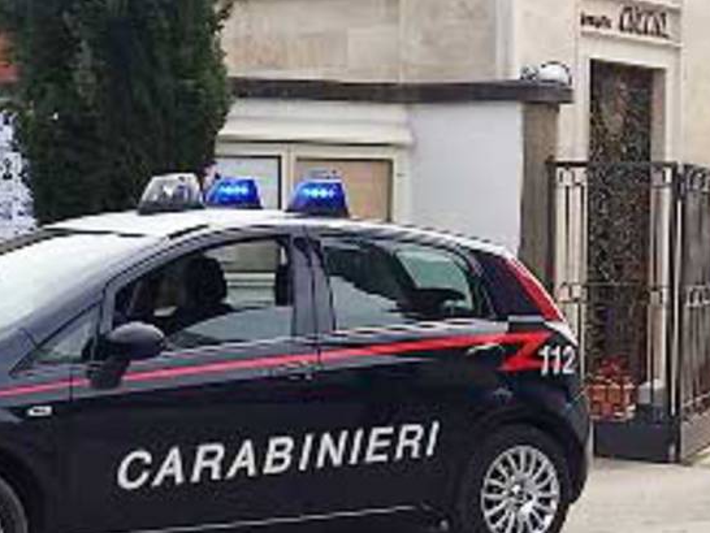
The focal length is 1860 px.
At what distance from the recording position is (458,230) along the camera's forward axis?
1366 centimetres

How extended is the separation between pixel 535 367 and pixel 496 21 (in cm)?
665

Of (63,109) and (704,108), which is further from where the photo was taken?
(704,108)

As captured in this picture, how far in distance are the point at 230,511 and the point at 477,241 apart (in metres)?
2.01

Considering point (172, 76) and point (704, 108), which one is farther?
point (704, 108)

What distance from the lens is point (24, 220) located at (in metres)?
12.9

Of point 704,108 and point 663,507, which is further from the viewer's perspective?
point 704,108

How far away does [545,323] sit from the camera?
9.03 meters

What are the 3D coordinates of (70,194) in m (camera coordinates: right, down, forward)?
(-1.85, -0.47, 12.22)

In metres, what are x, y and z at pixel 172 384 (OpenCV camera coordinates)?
(-0.75, 0.49, 7.75)

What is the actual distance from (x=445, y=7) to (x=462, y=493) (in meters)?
7.49

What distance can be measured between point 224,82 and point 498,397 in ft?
14.7

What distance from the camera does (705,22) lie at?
17333mm

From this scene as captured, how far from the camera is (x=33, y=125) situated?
1222 cm

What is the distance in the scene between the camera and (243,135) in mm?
13105

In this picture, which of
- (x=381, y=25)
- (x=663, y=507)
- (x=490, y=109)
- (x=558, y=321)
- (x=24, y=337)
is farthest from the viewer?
(x=381, y=25)

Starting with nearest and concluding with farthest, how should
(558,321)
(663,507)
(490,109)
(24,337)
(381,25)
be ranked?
(24,337), (558,321), (663,507), (490,109), (381,25)

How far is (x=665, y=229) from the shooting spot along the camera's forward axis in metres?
15.4

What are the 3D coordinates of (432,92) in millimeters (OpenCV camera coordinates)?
(571, -1283, 13698)

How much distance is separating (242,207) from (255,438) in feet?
6.22

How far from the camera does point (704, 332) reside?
45.5 ft

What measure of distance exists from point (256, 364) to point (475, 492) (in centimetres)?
133

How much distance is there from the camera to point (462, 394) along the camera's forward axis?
8.61 metres
